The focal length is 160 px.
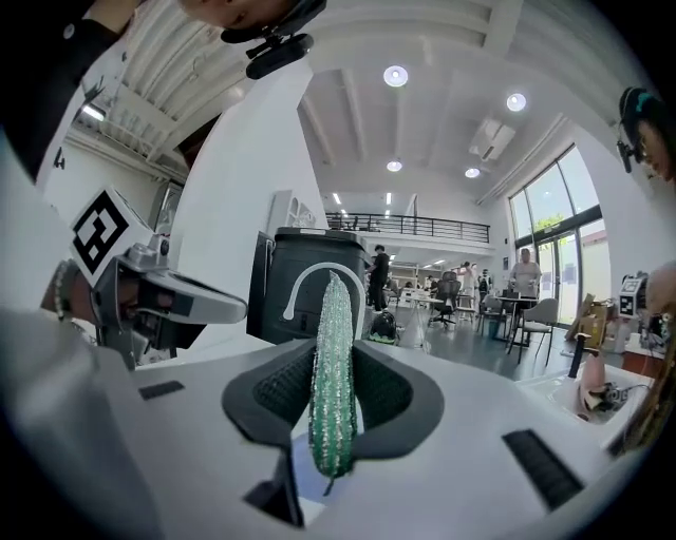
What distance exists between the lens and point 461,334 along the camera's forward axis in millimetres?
2472

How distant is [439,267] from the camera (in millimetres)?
5894

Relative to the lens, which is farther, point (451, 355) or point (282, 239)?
point (451, 355)

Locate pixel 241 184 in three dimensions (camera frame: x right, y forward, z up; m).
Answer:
(-0.410, 0.570, 0.338)

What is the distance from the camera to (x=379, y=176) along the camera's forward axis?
554.1 centimetres

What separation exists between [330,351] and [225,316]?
0.109m

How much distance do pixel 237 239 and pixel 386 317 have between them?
1.875 m

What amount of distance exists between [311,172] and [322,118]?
9.940 ft

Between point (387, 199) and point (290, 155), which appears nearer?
point (290, 155)

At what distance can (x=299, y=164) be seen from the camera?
2.624 m

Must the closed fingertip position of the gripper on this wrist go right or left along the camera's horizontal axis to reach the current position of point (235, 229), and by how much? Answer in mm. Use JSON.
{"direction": "left", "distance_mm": 417}

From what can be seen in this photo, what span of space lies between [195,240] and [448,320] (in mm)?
4109

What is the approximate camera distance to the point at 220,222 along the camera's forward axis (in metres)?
0.510

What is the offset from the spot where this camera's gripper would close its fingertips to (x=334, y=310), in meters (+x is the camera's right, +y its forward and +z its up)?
(0.004, 0.004, 0.019)

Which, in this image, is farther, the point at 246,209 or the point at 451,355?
the point at 451,355

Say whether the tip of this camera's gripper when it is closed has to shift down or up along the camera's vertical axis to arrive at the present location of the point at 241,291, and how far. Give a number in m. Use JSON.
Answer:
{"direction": "down", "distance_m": 0.070}

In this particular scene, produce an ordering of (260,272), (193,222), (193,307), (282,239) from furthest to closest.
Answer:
(260,272) → (282,239) → (193,222) → (193,307)

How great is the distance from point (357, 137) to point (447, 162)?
3440 millimetres

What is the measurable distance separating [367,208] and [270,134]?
6.050 meters

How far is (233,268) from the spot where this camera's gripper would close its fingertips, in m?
0.643

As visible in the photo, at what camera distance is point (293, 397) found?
7.0 centimetres

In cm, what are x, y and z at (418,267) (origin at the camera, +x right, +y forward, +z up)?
(334.4, 617.4, -15.5)

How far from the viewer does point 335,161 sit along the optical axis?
544.9 cm

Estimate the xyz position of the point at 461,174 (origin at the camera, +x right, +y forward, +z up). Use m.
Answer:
(4.829, 4.827, 3.514)

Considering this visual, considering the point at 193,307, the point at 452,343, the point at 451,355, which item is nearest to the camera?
the point at 193,307

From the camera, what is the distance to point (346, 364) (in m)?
0.082

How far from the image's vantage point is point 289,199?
2045 mm
